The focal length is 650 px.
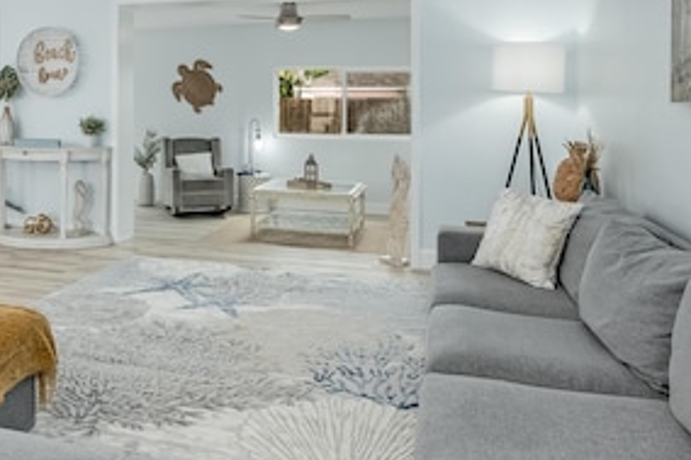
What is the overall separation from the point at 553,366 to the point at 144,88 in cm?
744

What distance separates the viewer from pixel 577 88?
4.69 meters

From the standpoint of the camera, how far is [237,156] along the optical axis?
8367 mm

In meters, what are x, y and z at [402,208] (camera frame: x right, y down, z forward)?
(0.41, -0.22, 5.37)

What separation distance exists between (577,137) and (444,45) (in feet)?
3.68

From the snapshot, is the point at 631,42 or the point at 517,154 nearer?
the point at 631,42

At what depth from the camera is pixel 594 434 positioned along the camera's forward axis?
1.77 m

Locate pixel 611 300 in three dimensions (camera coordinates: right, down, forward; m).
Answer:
(0.81, 0.19, 2.31)

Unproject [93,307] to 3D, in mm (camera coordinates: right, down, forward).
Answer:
(-1527, 457, 3822)

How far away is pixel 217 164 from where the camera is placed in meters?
8.19

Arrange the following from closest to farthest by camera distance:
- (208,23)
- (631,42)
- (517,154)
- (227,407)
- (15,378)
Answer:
(15,378), (227,407), (631,42), (517,154), (208,23)

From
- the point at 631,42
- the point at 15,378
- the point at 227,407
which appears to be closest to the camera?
the point at 15,378

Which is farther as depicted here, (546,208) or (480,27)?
(480,27)

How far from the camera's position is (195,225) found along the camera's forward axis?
6891 millimetres

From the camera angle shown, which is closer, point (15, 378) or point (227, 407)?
point (15, 378)

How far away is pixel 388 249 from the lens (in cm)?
552

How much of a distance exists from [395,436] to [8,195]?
4695mm

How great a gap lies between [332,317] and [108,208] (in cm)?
276

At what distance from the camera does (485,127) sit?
499cm

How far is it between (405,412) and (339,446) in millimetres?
399

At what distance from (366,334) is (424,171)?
5.77ft

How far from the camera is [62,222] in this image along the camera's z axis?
17.8 feet

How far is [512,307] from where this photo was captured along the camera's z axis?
2869mm
